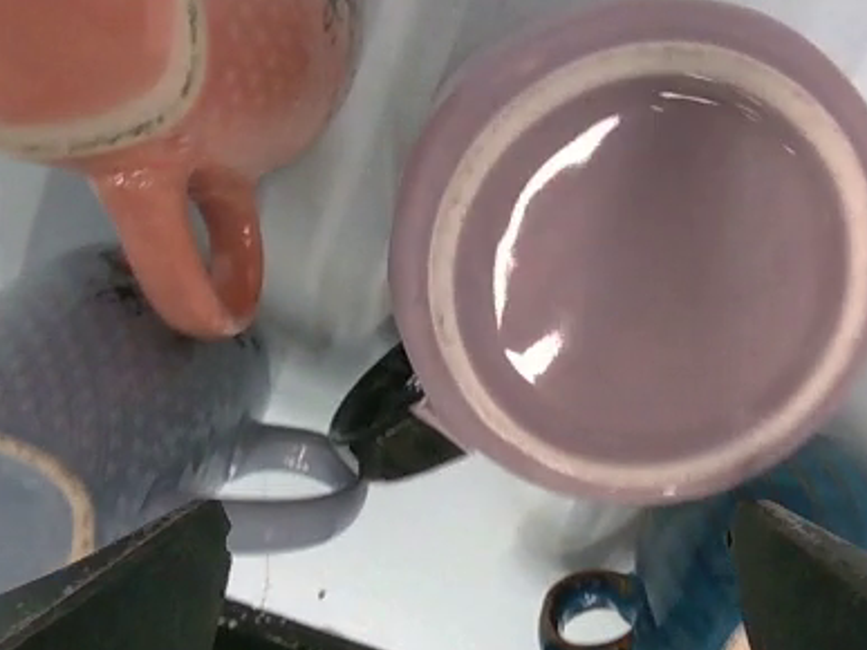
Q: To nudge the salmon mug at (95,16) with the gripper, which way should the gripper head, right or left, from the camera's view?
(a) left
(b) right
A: (a)
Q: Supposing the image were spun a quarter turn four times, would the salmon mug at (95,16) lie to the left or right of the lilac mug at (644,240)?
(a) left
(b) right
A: (a)
